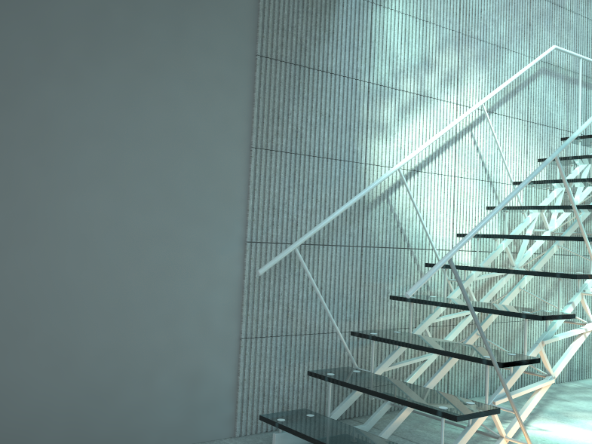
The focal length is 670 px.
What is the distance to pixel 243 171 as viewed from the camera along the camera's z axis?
285 centimetres

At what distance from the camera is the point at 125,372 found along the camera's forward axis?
2.56 meters

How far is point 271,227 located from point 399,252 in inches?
30.9

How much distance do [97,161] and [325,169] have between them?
1.06m

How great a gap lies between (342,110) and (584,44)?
224cm

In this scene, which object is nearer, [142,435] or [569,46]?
[142,435]

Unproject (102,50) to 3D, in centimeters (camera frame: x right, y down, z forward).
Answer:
(-72, -64, 249)

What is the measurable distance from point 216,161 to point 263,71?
0.46 m

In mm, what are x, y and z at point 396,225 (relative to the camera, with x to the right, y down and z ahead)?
(507, 15, 3360)

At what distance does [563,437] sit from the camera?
9.84ft

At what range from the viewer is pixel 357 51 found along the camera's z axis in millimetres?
3209

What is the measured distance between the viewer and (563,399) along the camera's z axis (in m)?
3.77

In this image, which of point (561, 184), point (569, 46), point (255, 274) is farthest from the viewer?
point (569, 46)

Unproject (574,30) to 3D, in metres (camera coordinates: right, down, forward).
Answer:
(1.86, -1.28, 4.32)

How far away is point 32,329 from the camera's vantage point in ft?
7.76

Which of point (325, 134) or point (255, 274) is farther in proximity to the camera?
point (325, 134)

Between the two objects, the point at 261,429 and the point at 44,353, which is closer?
the point at 44,353

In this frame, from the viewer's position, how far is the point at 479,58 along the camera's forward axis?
375 centimetres

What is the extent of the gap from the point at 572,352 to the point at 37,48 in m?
2.41

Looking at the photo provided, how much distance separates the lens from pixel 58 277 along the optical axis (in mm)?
2413

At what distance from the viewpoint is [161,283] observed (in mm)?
2637

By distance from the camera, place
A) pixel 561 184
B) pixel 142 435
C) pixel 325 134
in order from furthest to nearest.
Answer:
pixel 561 184 > pixel 325 134 > pixel 142 435

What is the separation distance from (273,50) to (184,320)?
1.21 metres
